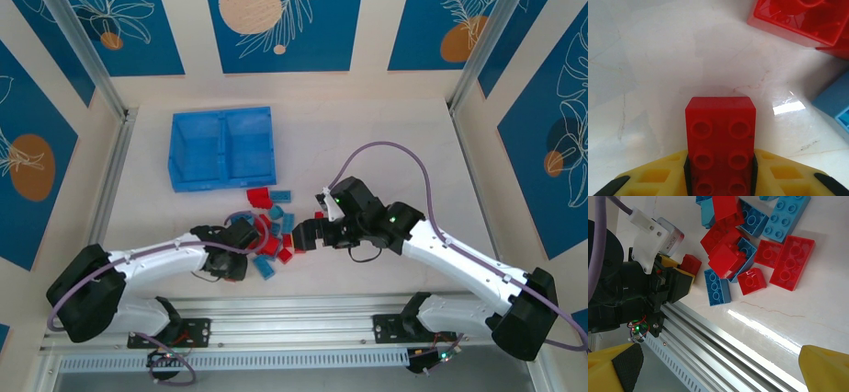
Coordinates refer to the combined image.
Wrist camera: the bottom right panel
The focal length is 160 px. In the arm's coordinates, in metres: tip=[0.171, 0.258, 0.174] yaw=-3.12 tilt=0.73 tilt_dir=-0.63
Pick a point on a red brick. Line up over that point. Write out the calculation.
Red brick: pixel (690, 263)
Going straight down, the gripper lands at: (786, 313)
Error right in the picture ≈ -0.167 m
Error up in the picture ≈ 0.081 m
Picture right, in the arm's axes = (cos(yaw), sin(yaw)) = (cos(-3.12), sin(-3.12)) = (-1.000, -0.022)
Picture up, in the arm's axes = (-sin(yaw), cos(yaw)) = (0.022, -1.000)
Move = error right * picture right + error up * picture up = -0.167 * (-1.000, -0.022) + 0.081 * (0.022, -1.000) = (0.169, -0.077) m
New position = tip + move = (0.171, 0.258) + (0.169, -0.077) = (0.340, 0.181) m
Length of the move = sqrt(0.169^2 + (-0.077)^2) = 0.186 m
Lined up before the move (within 0.02 m)? 0.186 >= 0.02, so no
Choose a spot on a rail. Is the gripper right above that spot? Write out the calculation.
Rail: pixel (710, 347)
Going straight down, the gripper lands at: (786, 313)
Error right in the picture ≈ -0.139 m
Error up in the picture ≈ -0.082 m
Picture right, in the arm's axes = (cos(yaw), sin(yaw)) = (cos(-3.12), sin(-3.12)) = (-1.000, -0.022)
Picture up, in the arm's axes = (-sin(yaw), cos(yaw)) = (0.022, -1.000)
Move = error right * picture right + error up * picture up = -0.139 * (-1.000, -0.022) + (-0.082) * (0.022, -1.000) = (0.137, 0.085) m
New position = tip + move = (0.171, 0.258) + (0.137, 0.085) = (0.308, 0.343) m
Length of the move = sqrt(0.137^2 + 0.085^2) = 0.161 m
Lined up (within 0.02 m)? 0.161 >= 0.02, so no
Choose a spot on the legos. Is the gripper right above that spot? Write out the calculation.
Legos: pixel (751, 245)
Going straight down, the gripper lands at: (786, 313)
Error right in the picture ≈ -0.043 m
Error up in the picture ≈ 0.096 m
Picture right, in the arm's axes = (cos(yaw), sin(yaw)) = (cos(-3.12), sin(-3.12)) = (-1.000, -0.022)
Picture up, in the arm's axes = (-sin(yaw), cos(yaw)) = (0.022, -1.000)
Move = error right * picture right + error up * picture up = -0.043 * (-1.000, -0.022) + 0.096 * (0.022, -1.000) = (0.045, -0.095) m
New position = tip + move = (0.171, 0.258) + (0.045, -0.095) = (0.216, 0.163) m
Length of the move = sqrt(0.045^2 + (-0.095)^2) = 0.105 m
Lined up (within 0.02 m)? 0.105 >= 0.02, so no
